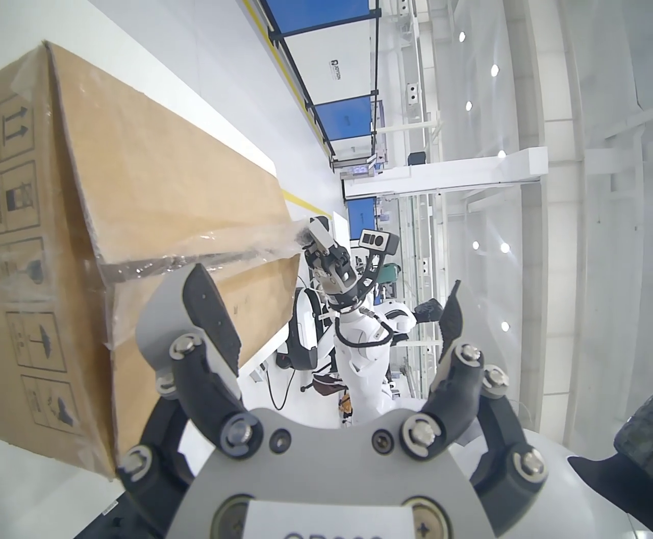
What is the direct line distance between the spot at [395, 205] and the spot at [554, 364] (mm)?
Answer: Estimated: 5692 millimetres.
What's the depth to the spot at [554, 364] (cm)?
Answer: 475.5 centimetres.
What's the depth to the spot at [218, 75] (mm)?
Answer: About 1555 millimetres.
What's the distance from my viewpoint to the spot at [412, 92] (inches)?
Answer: 243.4 inches or so.
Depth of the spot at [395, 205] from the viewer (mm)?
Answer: Its depth is about 7837 millimetres.
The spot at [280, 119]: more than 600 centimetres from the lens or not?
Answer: Nope.
